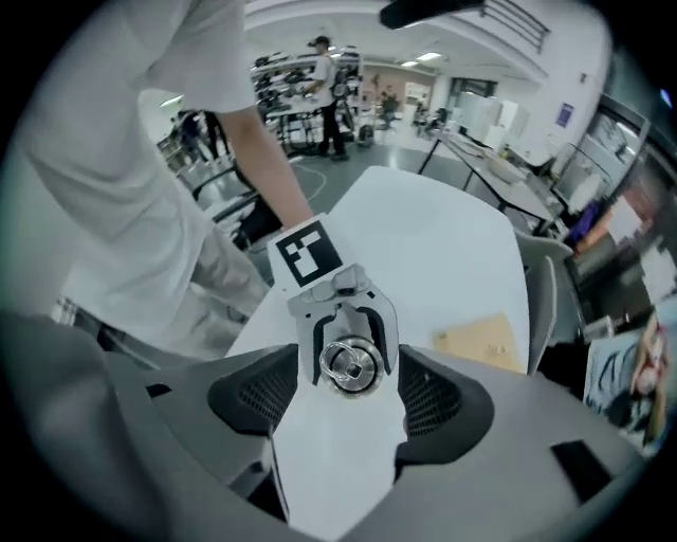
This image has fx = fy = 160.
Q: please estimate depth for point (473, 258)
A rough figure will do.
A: About 13 in from the camera.
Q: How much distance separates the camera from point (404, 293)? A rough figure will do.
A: I'd estimate 11 in.
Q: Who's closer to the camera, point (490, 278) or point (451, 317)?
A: Point (451, 317) sits closer.
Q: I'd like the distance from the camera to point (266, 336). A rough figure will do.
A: It's about 10 in away.
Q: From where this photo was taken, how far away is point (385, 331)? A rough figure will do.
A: 7 in, roughly.
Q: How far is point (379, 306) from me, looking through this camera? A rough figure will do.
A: Point (379, 306) sits about 7 in away.
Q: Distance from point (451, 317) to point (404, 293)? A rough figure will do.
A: It comes to 4 in.
